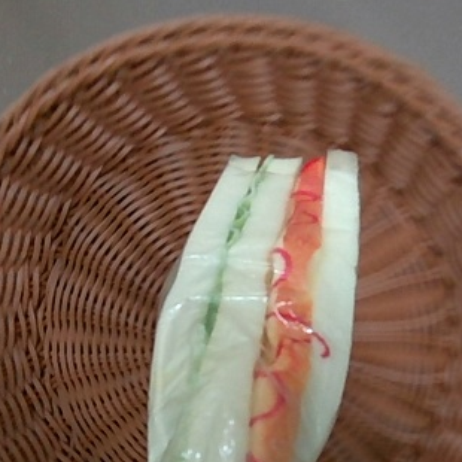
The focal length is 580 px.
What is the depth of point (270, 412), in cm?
13.1
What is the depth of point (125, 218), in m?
0.305
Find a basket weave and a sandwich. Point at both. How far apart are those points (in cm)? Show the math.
Basket weave: pixel (55, 285), depth ≈ 30.7 cm
Sandwich: pixel (280, 337), depth ≈ 14.1 cm
Offset in the image plane ≈ 12.1 cm
Depth offset = 30.7 - 14.1 = 16.6 cm
Total distance = √(offset in the image plane² + depth offset²) = √(12.1² + 16.6²) = 20.5 cm
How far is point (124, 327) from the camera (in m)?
0.307
